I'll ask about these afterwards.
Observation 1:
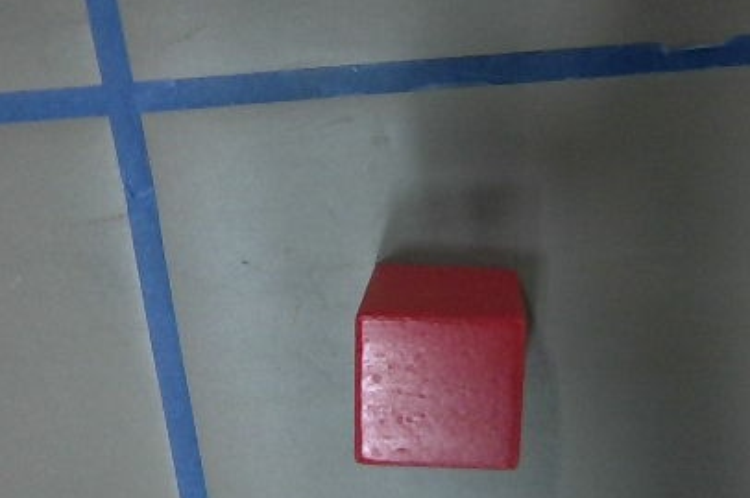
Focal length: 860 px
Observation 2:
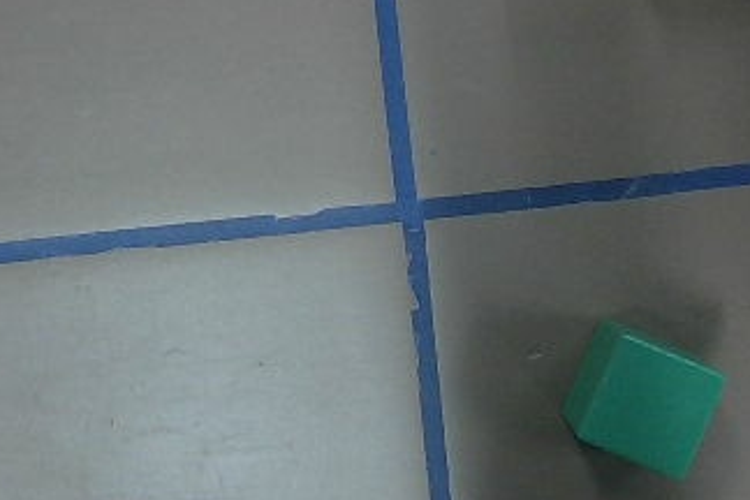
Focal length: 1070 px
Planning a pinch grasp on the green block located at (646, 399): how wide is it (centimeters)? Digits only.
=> 6.3
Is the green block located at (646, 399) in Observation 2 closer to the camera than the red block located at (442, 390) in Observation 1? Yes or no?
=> No.
